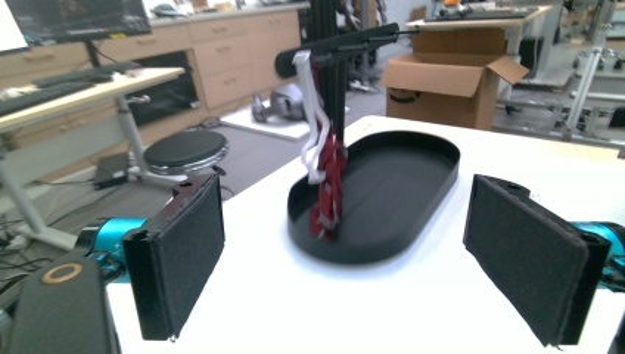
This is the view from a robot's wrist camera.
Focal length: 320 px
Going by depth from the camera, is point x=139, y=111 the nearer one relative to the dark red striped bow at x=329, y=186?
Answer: no
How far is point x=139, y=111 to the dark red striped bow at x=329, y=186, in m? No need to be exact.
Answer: It comes to 2.51 m.
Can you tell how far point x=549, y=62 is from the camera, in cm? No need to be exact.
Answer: 309 cm, roughly.
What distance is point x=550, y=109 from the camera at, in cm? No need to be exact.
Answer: 213 cm or so.
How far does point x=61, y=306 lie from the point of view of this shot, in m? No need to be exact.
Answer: I'd say 0.05 m.
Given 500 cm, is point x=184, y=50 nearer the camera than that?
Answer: yes
